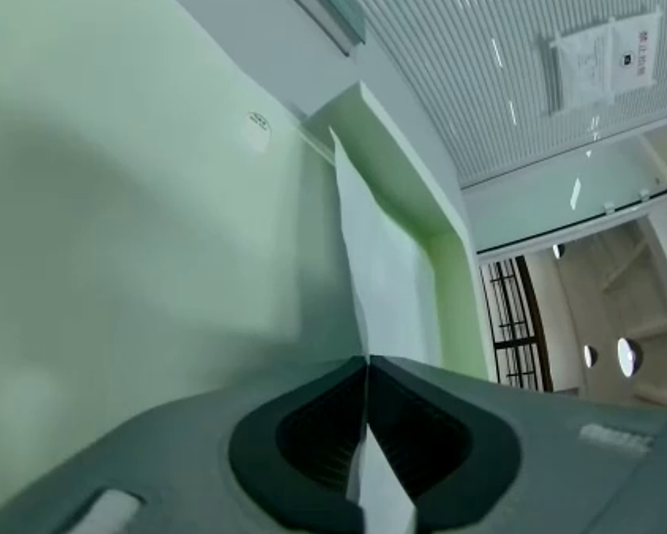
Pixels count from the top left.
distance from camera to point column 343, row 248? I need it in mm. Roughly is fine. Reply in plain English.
It's 176 mm away.
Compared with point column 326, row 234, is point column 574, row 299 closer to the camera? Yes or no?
no
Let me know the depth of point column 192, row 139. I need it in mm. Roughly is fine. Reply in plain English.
The depth is 99 mm.
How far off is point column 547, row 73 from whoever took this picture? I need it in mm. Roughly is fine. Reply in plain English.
442 mm from the camera.
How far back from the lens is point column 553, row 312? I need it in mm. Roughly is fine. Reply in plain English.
Approximately 4060 mm.
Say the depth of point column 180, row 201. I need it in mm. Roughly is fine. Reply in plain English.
About 92 mm.
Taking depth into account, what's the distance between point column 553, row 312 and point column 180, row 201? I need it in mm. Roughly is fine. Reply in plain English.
Straight line: 6491 mm.
